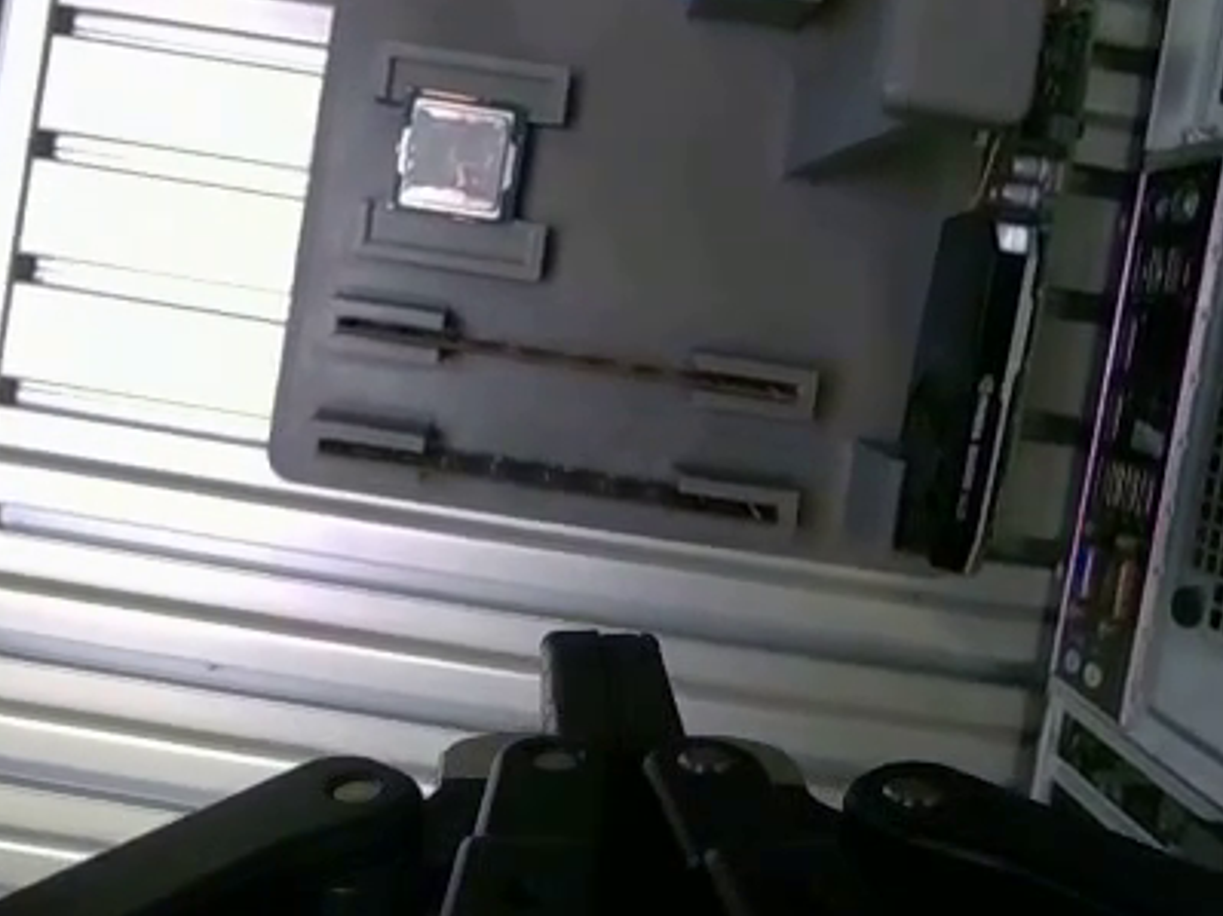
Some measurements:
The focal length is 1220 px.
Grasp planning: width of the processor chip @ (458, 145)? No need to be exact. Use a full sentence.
The processor chip @ (458, 145) has a width of 34 millimetres.
